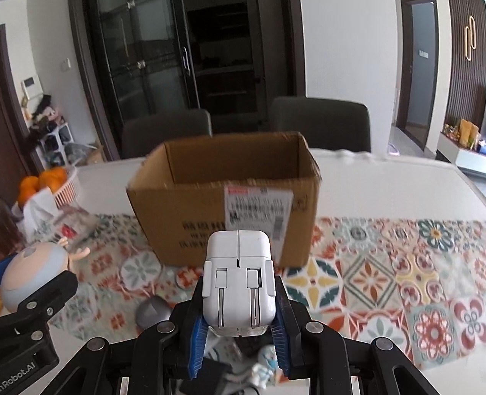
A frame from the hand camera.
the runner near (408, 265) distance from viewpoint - 307 mm
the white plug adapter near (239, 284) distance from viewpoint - 89 mm
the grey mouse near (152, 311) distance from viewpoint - 264 mm
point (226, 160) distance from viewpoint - 403 mm
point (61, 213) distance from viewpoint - 408 mm
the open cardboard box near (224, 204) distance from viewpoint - 274 mm
